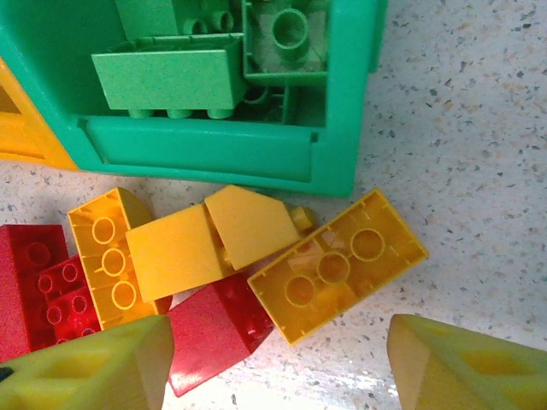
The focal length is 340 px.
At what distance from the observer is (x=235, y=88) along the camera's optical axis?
0.111m

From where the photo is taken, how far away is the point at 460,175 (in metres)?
0.140

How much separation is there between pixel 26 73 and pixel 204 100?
0.202 feet

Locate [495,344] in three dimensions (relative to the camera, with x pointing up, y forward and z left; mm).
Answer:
(-29, 71, -47)

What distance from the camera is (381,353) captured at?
0.144m

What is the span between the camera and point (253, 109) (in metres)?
0.135

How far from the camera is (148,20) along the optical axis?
12.8 centimetres

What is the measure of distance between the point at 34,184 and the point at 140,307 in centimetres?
11.0

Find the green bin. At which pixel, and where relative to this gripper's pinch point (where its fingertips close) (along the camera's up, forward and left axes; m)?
[342, 162], offset (0.050, 0.022, -0.022)

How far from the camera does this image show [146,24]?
0.129 meters

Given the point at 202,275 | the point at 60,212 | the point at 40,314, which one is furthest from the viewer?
the point at 60,212

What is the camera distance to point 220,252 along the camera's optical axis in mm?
135

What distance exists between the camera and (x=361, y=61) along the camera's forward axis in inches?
3.46

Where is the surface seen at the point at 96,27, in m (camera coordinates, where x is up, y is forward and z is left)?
(0.069, 0.126, 0.068)

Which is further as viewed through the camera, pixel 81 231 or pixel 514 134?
pixel 81 231

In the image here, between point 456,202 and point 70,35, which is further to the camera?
point 456,202

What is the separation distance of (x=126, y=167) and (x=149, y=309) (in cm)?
6.6

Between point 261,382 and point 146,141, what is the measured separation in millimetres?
119
